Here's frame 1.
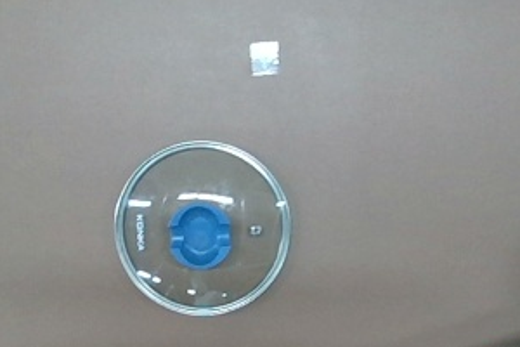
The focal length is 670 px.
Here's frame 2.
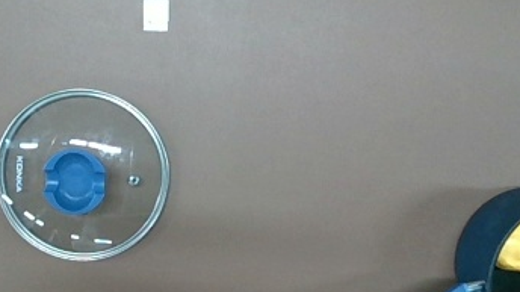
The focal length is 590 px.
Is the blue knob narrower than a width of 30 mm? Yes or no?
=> No.
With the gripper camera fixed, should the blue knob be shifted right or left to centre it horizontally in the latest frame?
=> Right.
